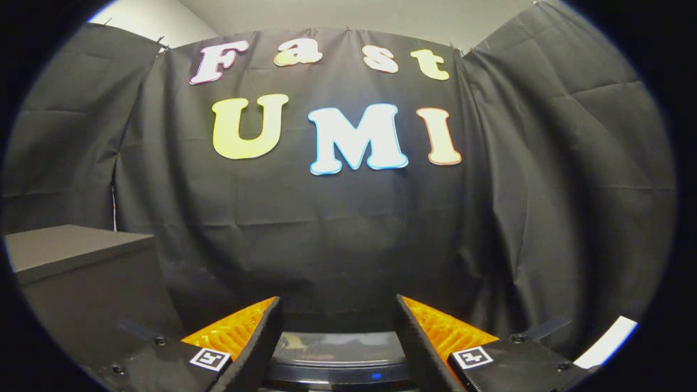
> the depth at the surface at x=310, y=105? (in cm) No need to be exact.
It's roughly 79 cm from the lens.
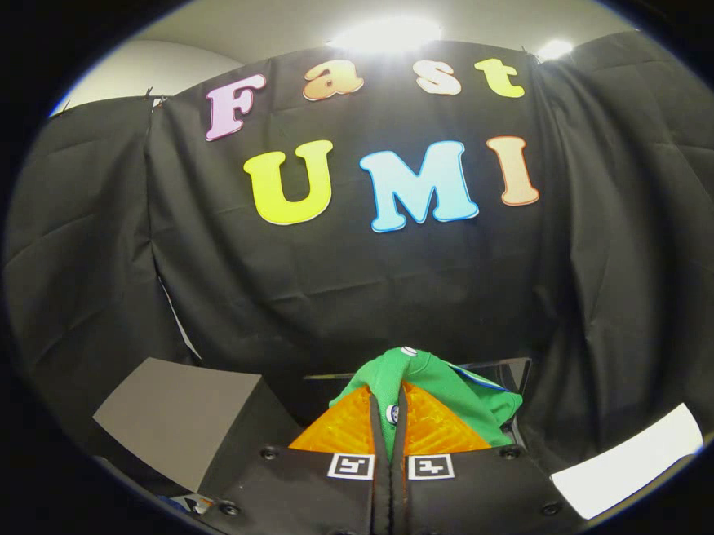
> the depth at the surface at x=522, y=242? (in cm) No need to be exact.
It's roughly 83 cm from the lens.
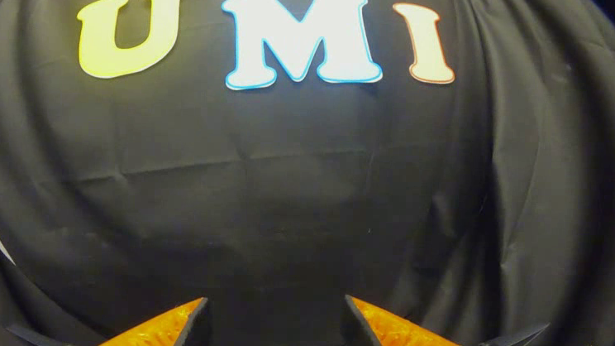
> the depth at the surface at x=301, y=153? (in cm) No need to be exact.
It's roughly 64 cm from the lens.
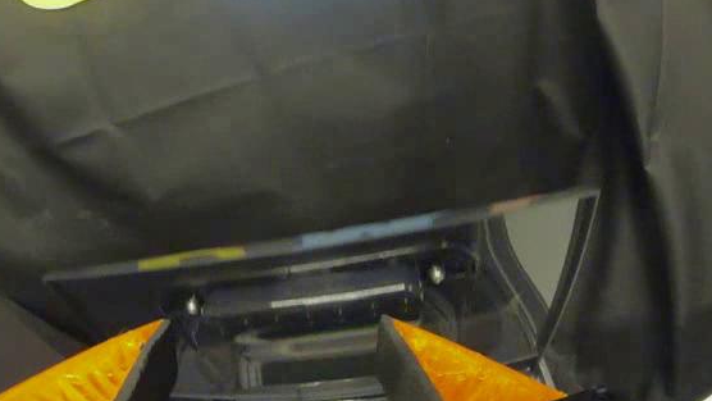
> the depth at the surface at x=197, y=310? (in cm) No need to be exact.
It's roughly 25 cm from the lens.
